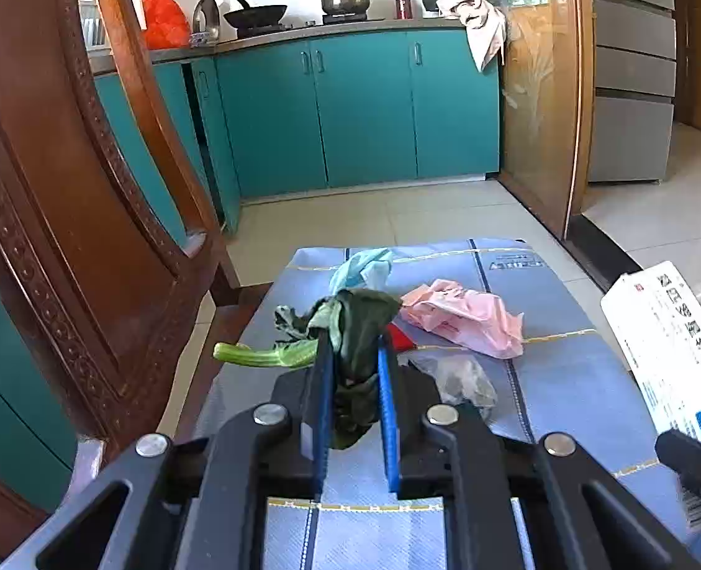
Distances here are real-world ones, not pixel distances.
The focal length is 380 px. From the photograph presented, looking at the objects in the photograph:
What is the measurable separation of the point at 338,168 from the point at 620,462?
1.657 metres

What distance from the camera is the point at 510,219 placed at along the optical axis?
1.433 meters

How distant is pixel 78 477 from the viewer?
0.165m

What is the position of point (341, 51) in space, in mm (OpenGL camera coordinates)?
(-39, 975, -1392)

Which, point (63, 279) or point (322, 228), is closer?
point (63, 279)

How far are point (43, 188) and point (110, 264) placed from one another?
0.079 metres

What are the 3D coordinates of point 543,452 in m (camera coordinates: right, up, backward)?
(0.039, -0.035, -0.066)

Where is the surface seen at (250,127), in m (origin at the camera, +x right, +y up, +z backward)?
(-0.451, 0.696, -1.563)

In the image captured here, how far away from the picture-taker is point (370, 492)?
0.818ft

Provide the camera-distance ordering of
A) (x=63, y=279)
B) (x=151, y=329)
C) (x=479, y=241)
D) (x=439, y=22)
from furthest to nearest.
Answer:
1. (x=439, y=22)
2. (x=479, y=241)
3. (x=151, y=329)
4. (x=63, y=279)

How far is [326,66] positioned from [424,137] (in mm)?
548

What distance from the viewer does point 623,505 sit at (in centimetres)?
4.8

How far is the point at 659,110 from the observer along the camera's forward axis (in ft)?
4.401

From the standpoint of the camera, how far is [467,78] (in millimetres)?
1463

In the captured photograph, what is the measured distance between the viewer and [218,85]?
1.431 metres

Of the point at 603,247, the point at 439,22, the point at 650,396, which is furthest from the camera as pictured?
the point at 439,22

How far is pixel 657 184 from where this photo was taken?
5.295ft

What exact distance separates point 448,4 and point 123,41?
5.298 ft

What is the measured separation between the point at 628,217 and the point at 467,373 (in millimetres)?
1629

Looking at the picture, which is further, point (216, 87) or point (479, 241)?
point (216, 87)

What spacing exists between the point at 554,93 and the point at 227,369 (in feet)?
4.423

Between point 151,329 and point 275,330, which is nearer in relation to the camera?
point 151,329

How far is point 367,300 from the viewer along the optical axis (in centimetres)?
11.5
